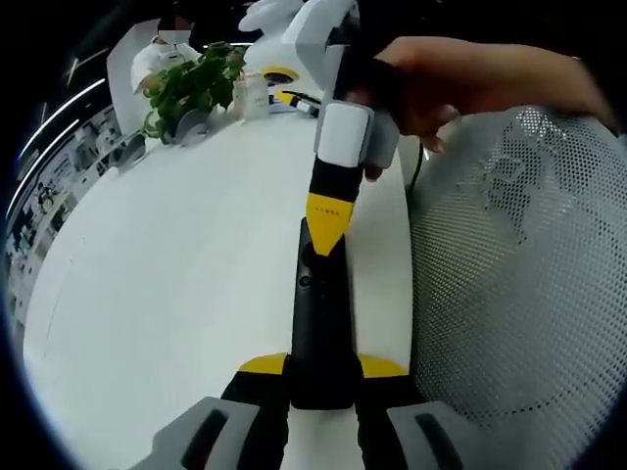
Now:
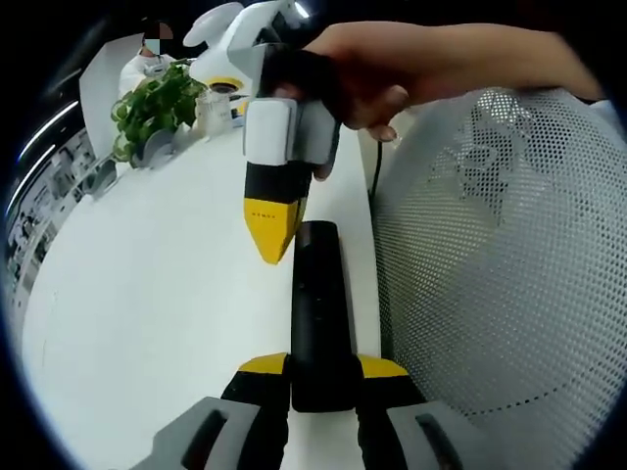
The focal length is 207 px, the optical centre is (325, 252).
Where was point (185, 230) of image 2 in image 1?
[219, 210]
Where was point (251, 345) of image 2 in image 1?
[284, 332]
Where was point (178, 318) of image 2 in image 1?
[207, 298]
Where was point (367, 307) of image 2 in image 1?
[401, 307]
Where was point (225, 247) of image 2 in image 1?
[263, 231]
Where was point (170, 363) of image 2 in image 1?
[194, 344]
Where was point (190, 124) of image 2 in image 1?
[225, 106]
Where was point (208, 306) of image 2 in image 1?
[241, 289]
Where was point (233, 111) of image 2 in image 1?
[270, 97]
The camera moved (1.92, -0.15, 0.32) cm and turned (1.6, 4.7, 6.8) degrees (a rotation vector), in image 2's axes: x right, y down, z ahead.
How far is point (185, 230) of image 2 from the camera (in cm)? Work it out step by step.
In image 1: (219, 210)
Lens distortion: too large to triangulate
Estimated depth ≈ 19.9 cm
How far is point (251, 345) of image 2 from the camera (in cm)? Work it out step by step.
In image 1: (284, 332)
Lens distortion: too large to triangulate
Estimated depth ≈ 12.5 cm
